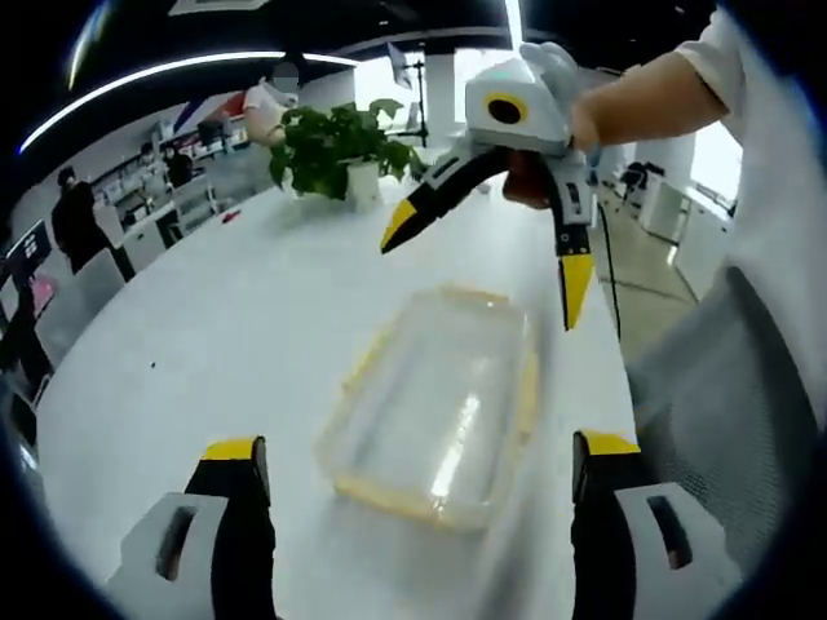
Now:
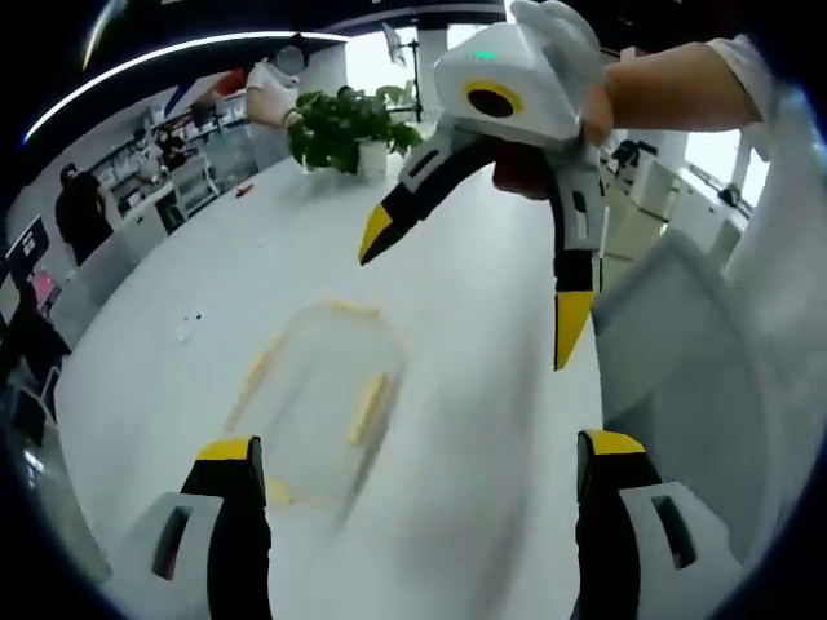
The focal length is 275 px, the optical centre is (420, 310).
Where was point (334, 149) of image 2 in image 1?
[322, 172]
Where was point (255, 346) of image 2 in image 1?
[200, 417]
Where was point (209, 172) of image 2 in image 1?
[212, 193]
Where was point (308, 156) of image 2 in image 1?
[295, 181]
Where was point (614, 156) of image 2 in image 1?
[622, 180]
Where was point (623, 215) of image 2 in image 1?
[632, 240]
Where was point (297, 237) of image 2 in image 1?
[268, 275]
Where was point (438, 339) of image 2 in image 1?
[422, 437]
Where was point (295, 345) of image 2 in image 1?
[240, 425]
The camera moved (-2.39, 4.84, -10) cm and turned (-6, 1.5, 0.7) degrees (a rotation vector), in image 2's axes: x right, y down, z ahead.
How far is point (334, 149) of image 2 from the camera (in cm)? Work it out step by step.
Match in image 1: (322, 172)
Lens distortion: too large to triangulate
Depth by eye ≈ 60.0 cm
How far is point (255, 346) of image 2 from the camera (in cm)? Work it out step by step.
Match in image 1: (200, 417)
Lens distortion: too large to triangulate
Depth by eye ≈ 31.2 cm
